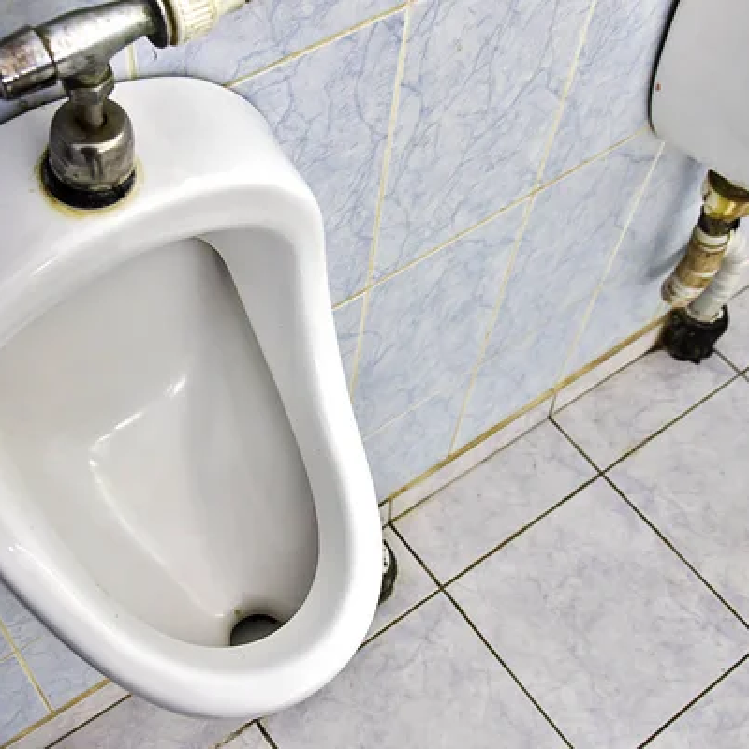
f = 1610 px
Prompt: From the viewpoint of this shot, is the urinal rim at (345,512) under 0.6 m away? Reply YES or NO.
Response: NO.

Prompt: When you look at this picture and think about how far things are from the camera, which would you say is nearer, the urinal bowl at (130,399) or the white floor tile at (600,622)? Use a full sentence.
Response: Checking the urinal bowl at (130,399) against the white floor tile at (600,622), the one with less depth is the urinal bowl.

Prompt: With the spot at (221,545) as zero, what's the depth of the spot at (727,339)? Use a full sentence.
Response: Seen from the camera, the spot at (727,339) lies further off than the spot at (221,545) by about 0.60 m.

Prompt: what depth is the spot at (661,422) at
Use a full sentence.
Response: Relative to the camera, the spot at (661,422) sits at a depth of 1.65 m.

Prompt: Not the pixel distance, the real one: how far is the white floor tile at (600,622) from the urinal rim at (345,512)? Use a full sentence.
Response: From the white floor tile at (600,622) to the urinal rim at (345,512) it is 0.55 m.

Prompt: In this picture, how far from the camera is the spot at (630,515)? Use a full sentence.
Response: The spot at (630,515) appears at a camera distance of 1.58 m.

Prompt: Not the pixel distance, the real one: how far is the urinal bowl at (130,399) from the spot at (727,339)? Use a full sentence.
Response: Taking depth into account, the urinal bowl at (130,399) and the spot at (727,339) are 0.84 m apart.

